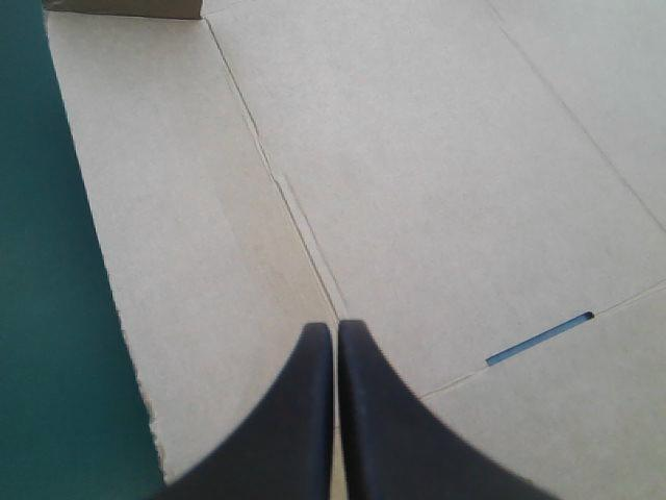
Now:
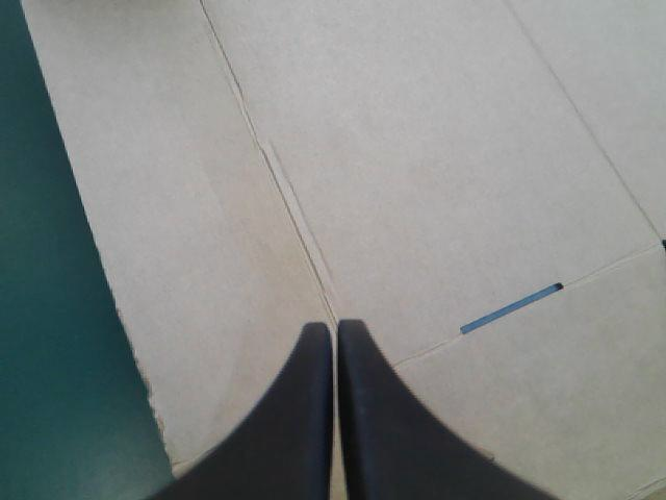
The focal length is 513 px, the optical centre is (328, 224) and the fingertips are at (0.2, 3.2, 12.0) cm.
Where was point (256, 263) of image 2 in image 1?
[268, 290]
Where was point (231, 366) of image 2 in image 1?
[240, 392]
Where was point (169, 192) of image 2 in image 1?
[182, 219]
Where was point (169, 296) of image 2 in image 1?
[177, 319]
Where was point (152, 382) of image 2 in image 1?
[154, 407]
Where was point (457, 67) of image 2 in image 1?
[469, 103]
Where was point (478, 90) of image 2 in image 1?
[491, 123]
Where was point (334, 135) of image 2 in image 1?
[348, 168]
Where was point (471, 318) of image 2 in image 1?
[497, 349]
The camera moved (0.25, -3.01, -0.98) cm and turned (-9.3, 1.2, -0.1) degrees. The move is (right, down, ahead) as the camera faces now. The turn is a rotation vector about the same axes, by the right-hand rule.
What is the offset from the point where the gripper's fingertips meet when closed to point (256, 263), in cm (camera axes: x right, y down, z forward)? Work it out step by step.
Same point in image 1: (268, 290)
Lens distortion: small
Corrected for the turn = (268, 290) rotated by (9.3, -1.2, 0.1) degrees = (258, 206)
Shift in y = 206 - 263 = -57 px
Pixels from centre = 206 - 224 = -18 px
Depth = (focal length * move down - pixels from centre * move ahead) / shift = (513 * (-3.01) - (-18) * (-0.98)) / (-57) = (-1544.13 - 17.64) / (-57) = -1561.77 / (-57) = 27.4 cm
Right of the camera = (x - centre x) * depth / focal length = (256 - 328) * 27.4 / 513 = -3.8 cm
Down from the camera = (y - centre y) * depth / focal length = (263 - 224) * 27.4 / 513 = 2.1 cm
From the fingertips = (right, down, depth) - fingertips = (-3.8, 2.1, 27.4) - (0.2, 3.2, 12.0) = (-4.0, -1.1, 15.4) cm
Between the fingers? no
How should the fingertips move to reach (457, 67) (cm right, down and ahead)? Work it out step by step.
Same point in image 1: (469, 103)
Lens distortion: small
Corrected for the turn = (469, 103) rotated by (9.3, -1.2, 0.1) degrees = (465, 12)
Shift in y = 12 - 67 = -55 px
Pixels from centre = 12 - 224 = -212 px
Depth = (focal length * move down - pixels from centre * move ahead) / shift = (513 * (-3.01) - (-212) * (-0.98)) / (-55) = (-1544.13 - 207.76) / (-55) = -1751.89 / (-55) = 31.9 cm
Right of the camera = (x - centre x) * depth / focal length = (457 - 328) * 31.9 / 513 = 8.0 cm
Down from the camera = (y - centre y) * depth / focal length = (67 - 224) * 31.9 / 513 = -9.8 cm
From the fingertips = (right, down, depth) - fingertips = (8.0, -9.8, 31.9) - (0.2, 3.2, 12.0) = (7.8, -13.0, 19.9) cm
Between the fingers? no
